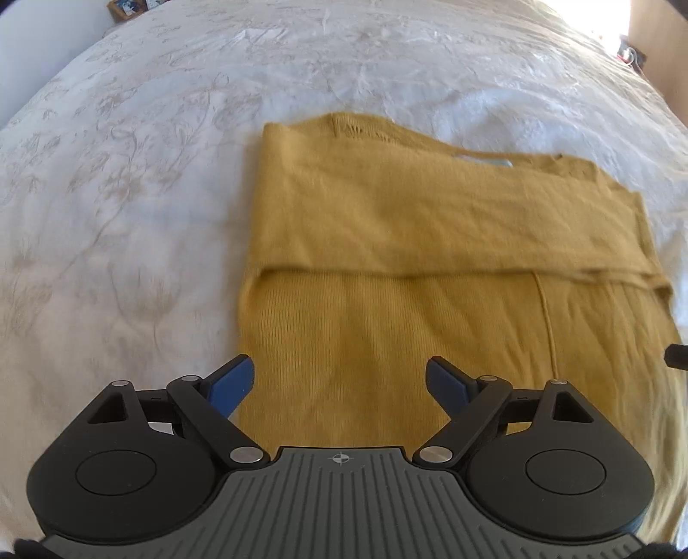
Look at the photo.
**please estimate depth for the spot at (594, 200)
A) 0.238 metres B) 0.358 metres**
A

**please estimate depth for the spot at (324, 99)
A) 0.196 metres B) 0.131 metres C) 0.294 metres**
C

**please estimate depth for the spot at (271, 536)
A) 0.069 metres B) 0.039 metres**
B

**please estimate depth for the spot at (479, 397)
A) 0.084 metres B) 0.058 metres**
A

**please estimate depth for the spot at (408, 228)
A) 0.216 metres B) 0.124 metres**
A

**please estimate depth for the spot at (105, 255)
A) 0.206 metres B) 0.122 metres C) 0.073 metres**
A

